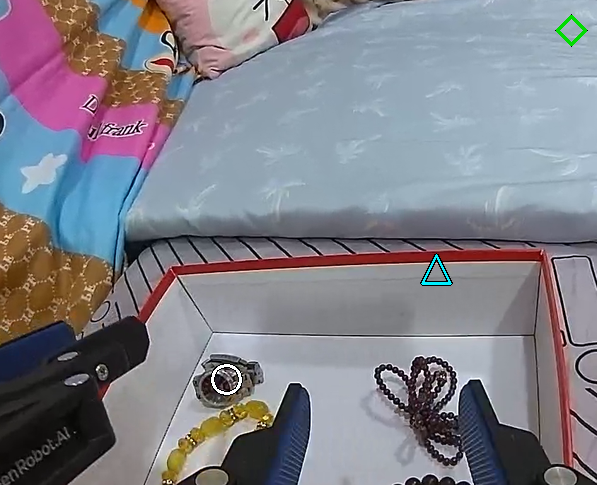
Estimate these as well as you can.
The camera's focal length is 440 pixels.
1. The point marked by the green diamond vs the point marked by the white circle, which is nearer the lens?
The point marked by the white circle
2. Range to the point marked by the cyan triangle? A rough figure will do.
Roughly 9 inches
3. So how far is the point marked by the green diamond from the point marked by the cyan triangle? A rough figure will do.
Roughly 25 inches
